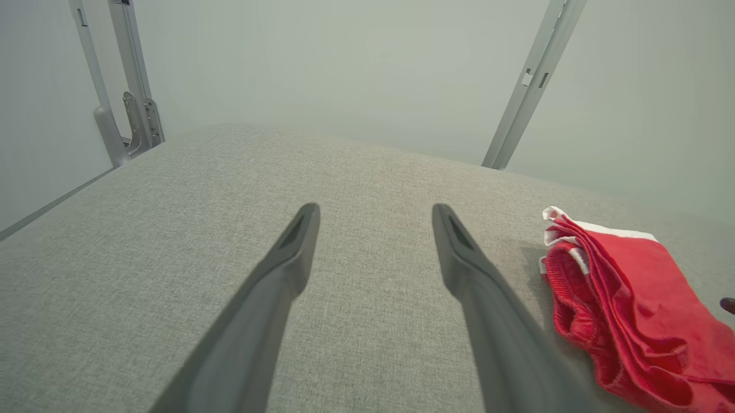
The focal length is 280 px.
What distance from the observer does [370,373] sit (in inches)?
6.73

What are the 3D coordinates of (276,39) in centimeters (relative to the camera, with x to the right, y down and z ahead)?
(-20.0, -34.8, 60.1)

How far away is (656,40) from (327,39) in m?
0.67

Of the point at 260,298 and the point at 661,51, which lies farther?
the point at 661,51

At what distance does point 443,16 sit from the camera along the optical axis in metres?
0.55

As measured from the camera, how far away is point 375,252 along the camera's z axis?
24.6cm

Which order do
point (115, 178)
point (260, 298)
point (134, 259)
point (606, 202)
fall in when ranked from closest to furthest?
point (260, 298) < point (134, 259) < point (115, 178) < point (606, 202)

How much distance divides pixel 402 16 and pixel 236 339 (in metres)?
0.65

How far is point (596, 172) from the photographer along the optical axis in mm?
730

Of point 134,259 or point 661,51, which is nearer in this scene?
point 134,259

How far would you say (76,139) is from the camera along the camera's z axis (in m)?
0.57

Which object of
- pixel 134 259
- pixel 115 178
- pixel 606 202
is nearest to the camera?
pixel 134 259

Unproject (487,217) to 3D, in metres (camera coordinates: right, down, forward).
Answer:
(0.135, 0.022, 0.315)

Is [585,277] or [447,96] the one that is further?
[447,96]

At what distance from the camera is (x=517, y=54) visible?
1.947 ft

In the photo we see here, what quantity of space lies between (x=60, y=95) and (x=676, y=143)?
1379 millimetres

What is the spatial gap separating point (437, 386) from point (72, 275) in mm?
260

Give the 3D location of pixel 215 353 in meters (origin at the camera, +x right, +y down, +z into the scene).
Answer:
(-0.032, 0.033, 0.058)

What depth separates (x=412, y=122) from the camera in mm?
703

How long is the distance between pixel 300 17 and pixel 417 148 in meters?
0.40

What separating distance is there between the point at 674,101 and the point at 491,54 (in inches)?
17.14

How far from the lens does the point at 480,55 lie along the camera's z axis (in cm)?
60.0

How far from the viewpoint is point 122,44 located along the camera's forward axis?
62.1cm
